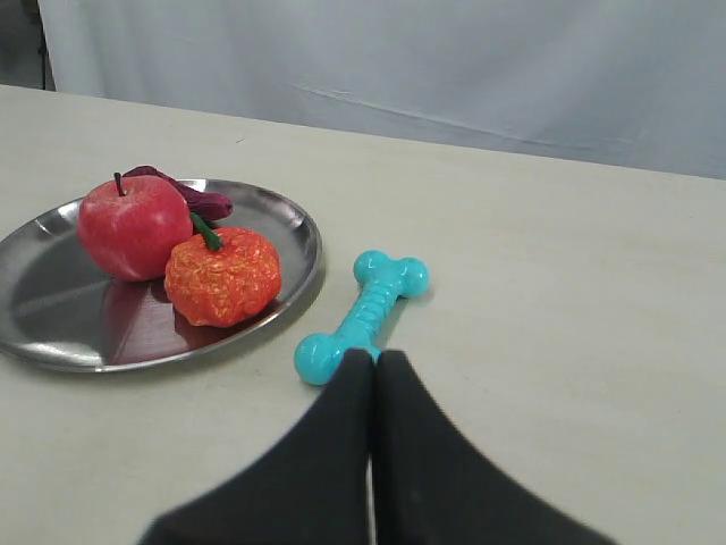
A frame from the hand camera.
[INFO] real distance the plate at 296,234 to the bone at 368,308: 13.0cm
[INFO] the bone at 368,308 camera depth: 37.1cm
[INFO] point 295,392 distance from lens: 34.0cm
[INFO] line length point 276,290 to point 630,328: 24.8cm
